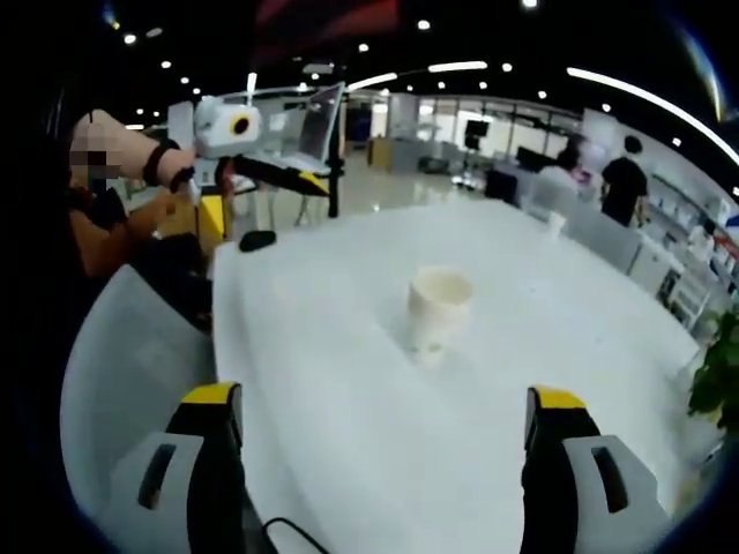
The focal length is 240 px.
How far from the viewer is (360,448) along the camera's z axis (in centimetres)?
21.2

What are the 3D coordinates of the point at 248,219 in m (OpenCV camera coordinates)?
(-1.258, -0.577, 2.019)

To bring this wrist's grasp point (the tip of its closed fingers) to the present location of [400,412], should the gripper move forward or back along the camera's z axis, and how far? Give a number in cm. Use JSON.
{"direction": "forward", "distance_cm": 12.3}

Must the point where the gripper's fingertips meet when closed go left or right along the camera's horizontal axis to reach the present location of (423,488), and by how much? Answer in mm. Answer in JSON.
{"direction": "right", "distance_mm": 29}

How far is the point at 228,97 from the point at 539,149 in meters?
7.028

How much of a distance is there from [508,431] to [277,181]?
0.414 meters

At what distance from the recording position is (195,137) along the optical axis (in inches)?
7.70

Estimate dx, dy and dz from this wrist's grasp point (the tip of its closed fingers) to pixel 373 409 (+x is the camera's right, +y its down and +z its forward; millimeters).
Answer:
(-21, 91, 125)

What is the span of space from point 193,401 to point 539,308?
1.726 feet

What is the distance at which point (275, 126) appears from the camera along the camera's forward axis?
428.6 cm

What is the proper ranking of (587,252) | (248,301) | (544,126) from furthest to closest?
(544,126) → (587,252) → (248,301)

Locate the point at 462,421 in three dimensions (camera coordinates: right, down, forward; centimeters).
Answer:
(9.3, 16.4, 24.1)

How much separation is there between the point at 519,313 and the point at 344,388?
13.13 inches

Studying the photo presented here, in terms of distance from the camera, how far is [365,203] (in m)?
3.302

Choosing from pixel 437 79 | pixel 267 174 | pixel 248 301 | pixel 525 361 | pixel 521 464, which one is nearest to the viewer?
pixel 521 464

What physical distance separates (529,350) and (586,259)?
0.637m

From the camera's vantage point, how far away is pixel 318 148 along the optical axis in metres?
0.584

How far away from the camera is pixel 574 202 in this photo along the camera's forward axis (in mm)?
788

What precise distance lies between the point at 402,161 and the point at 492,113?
2477 millimetres

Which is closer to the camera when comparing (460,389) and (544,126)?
(460,389)

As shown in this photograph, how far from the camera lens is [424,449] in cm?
21.3

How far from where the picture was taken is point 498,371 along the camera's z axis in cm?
30.1

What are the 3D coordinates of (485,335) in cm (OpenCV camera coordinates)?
(16.3, 8.6, 35.8)

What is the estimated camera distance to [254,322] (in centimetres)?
34.6

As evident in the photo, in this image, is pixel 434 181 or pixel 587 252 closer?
pixel 587 252

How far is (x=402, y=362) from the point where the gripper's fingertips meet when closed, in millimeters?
191

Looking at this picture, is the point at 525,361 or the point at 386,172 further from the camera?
the point at 386,172
